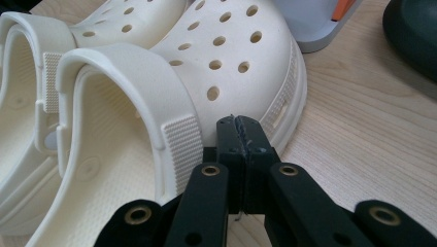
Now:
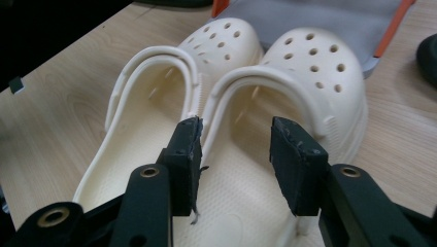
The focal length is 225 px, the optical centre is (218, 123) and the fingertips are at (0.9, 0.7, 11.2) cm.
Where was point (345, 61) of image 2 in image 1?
[264, 27]
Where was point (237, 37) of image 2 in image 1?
[151, 1]
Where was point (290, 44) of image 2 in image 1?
[200, 9]
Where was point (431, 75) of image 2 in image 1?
[396, 44]
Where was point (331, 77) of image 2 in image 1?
[238, 52]
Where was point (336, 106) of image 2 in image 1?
[231, 93]
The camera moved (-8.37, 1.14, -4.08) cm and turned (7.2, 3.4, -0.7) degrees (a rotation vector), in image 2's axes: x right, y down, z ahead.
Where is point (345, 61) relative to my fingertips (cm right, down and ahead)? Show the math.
Match in image 1: (264, 27)
Lens distortion: small
With the camera's turn undone = (264, 27) rotated by (-7.2, -3.4, 0.7) degrees = (249, 60)
Disparity in x = 249 − 345 = -96 px
Pixels from centre = 249 − 218 = 31 px
Depth = (focal length × move right − pixels from centre × move ahead) / disparity = (225 × (-8.37) − 31 × (-4.08)) / (-96) = (-1883.25 − (-126.48)) / (-96) = -1756.77 / (-96) = 18.3 cm
Right of the camera ≈ 10.5 cm
Down from the camera ≈ -5.1 cm
From the fingertips = (right, down, depth) − fingertips = (10.5, -5.1, 18.3) − (0.9, 0.7, 11.2) = (9.6, -5.8, 7.1) cm
Is that point where the fingertips would close? no
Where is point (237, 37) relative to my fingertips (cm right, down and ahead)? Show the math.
Match in image 1: (151, 1)
Lens distortion: small
With the camera's turn undone = (151, 1) rotated by (-7.2, -3.4, 0.7) degrees = (142, 33)
Disparity in x = 142 − 237 = -95 px
Pixels from centre = 142 − 218 = -76 px
Depth = (focal length × move right − pixels from centre × move ahead) / disparity = (225 × (-8.37) − (-76) × (-4.08)) / (-95) = (-1883.25 − 310.08) / (-95) = -2193.33 / (-95) = 23.1 cm
Right of the camera = (x − centre x) × depth / focal length = (237 − 218) × 23.1 / 225 = 2.0 cm
Down from the camera = (y − centre y) × depth / focal length = (37 − 123) × 23.1 / 225 = -8.8 cm
From the fingertips = (right, down, depth) − fingertips = (2.0, -8.8, 23.1) − (0.9, 0.7, 11.2) = (1.1, -9.5, 11.9) cm
Is that point where the fingertips would close? no
